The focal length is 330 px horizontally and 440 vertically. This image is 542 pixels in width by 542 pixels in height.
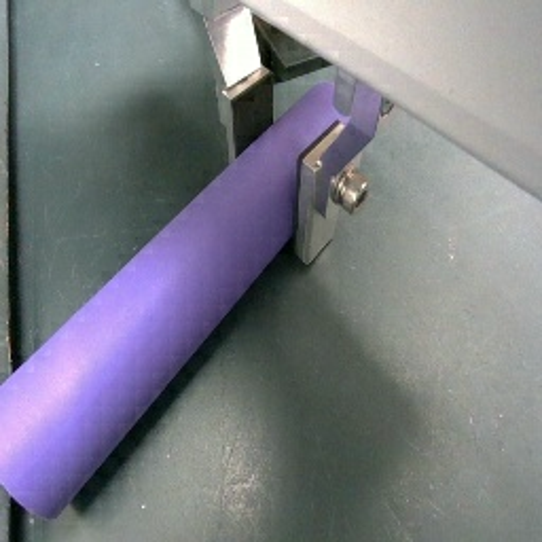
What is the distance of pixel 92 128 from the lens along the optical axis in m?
0.181

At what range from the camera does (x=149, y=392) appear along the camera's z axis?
10.3 cm

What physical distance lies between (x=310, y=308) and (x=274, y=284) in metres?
0.017

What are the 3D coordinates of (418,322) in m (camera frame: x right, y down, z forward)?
(0.060, 0.015, 0.130)

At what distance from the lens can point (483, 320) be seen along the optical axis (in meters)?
0.130

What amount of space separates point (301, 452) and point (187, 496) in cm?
3.8

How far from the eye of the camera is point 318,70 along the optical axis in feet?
0.663

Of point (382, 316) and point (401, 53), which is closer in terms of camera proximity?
point (401, 53)

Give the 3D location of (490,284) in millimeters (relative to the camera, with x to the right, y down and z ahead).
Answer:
(94, 4, 137)

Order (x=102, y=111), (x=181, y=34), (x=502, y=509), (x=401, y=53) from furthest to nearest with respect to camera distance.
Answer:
1. (x=181, y=34)
2. (x=102, y=111)
3. (x=502, y=509)
4. (x=401, y=53)

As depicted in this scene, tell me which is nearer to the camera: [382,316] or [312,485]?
[312,485]

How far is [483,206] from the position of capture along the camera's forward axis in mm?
155

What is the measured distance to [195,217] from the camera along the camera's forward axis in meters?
0.128

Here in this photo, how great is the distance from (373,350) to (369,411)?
0.018 metres

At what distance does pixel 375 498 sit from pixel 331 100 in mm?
127

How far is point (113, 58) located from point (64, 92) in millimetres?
35

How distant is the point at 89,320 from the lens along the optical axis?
110 mm

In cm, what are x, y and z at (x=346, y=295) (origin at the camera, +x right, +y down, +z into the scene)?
(3.3, 0.8, 13.5)

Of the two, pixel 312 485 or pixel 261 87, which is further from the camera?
pixel 261 87

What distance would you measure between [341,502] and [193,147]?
0.458ft

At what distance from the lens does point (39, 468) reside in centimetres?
9.6

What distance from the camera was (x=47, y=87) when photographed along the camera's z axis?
19.7 centimetres

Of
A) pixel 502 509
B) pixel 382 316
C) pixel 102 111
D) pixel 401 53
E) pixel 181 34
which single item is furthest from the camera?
pixel 181 34
